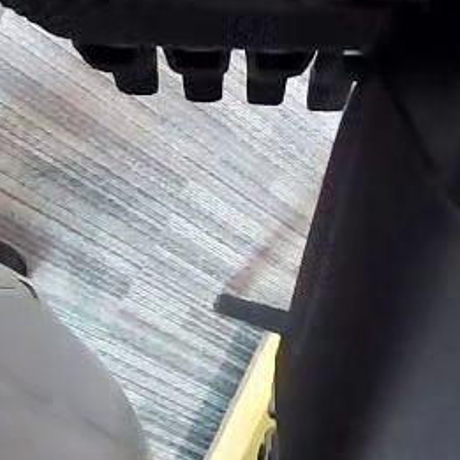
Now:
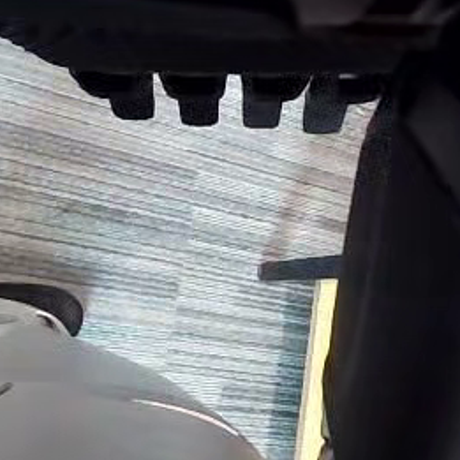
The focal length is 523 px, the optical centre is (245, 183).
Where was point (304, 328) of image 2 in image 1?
[240, 372]
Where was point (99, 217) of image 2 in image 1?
[74, 193]
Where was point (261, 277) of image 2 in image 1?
[216, 307]
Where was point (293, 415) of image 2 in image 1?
[199, 458]
